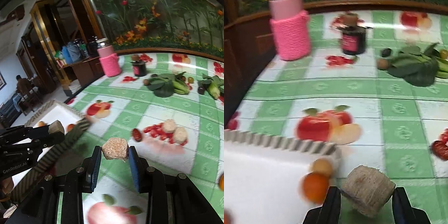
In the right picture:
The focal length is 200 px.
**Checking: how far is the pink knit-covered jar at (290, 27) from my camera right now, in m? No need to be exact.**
0.39 m

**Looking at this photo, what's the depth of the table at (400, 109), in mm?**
288 mm

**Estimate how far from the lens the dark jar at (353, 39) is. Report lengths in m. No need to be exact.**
0.41 m

